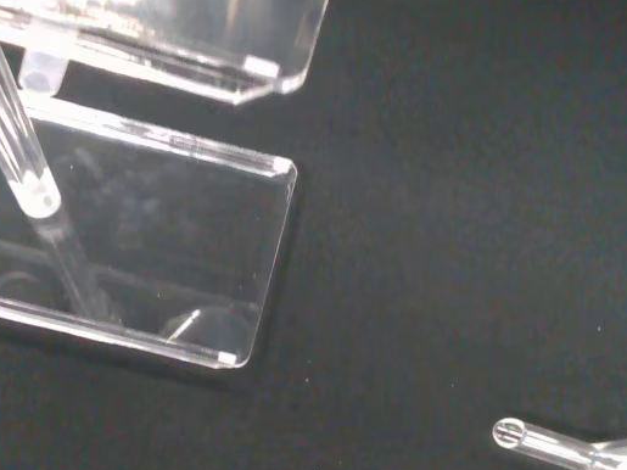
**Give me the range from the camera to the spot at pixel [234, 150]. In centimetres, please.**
Its depth is about 33.1 centimetres.

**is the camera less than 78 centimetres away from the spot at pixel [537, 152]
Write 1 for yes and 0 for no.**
1

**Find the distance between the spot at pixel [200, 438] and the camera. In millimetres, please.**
Maybe 278 millimetres.

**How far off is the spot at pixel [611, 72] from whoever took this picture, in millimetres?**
Approximately 380 millimetres.

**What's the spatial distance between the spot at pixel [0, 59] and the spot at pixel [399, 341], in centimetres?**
That's roughly 18.1 centimetres.

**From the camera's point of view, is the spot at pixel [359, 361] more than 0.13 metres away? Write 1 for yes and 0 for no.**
1

